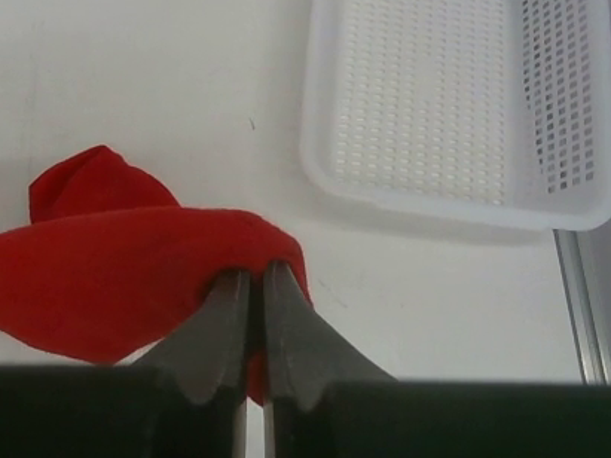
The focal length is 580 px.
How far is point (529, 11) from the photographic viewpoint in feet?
2.064

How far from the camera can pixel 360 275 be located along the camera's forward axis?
54.8cm

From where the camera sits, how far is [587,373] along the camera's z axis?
566 millimetres

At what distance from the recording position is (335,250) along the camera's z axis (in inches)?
21.64

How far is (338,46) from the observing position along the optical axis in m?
0.592

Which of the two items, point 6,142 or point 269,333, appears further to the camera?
point 6,142

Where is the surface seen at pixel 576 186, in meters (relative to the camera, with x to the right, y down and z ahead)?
(0.238, -0.038, 0.530)

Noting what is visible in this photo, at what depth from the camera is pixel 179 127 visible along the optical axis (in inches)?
21.89

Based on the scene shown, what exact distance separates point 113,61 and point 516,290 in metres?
0.452

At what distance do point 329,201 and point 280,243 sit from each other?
0.423m

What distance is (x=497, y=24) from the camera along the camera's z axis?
64.0 cm

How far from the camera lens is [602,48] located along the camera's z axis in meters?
0.541

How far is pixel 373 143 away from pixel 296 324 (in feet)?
1.639

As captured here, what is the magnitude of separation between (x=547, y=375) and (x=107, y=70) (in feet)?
1.673

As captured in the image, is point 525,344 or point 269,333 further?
point 525,344

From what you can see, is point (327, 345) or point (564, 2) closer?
point (327, 345)

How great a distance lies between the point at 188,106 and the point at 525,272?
0.364 metres

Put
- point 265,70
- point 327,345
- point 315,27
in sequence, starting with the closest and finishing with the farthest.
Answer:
1. point 327,345
2. point 315,27
3. point 265,70

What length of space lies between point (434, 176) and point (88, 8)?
0.393 metres

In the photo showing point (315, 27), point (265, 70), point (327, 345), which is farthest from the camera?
point (265, 70)

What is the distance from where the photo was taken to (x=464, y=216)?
47.5 centimetres

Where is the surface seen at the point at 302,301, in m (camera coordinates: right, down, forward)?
(-0.001, 0.014, 0.111)

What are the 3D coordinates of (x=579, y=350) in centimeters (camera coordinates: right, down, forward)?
(25.5, 11.3, 56.8)
